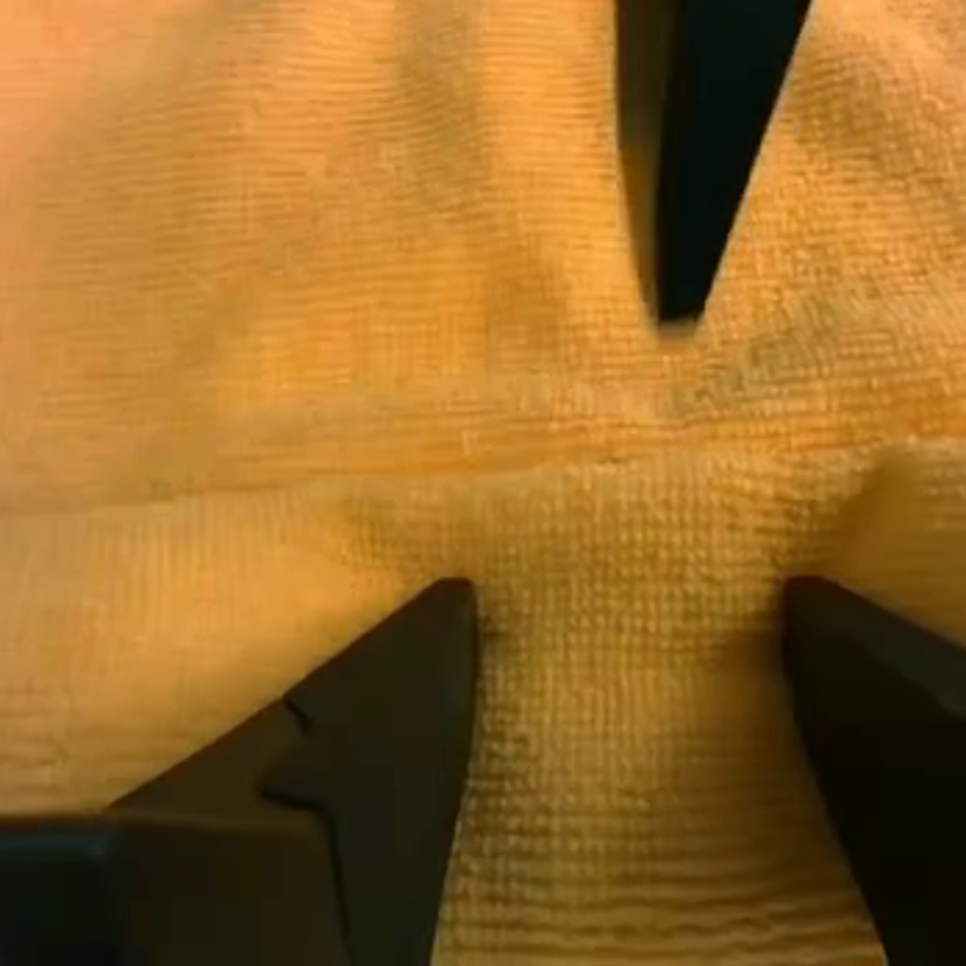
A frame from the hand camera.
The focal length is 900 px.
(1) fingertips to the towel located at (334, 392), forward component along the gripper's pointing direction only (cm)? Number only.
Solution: 2.5
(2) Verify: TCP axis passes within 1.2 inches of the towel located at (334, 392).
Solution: no
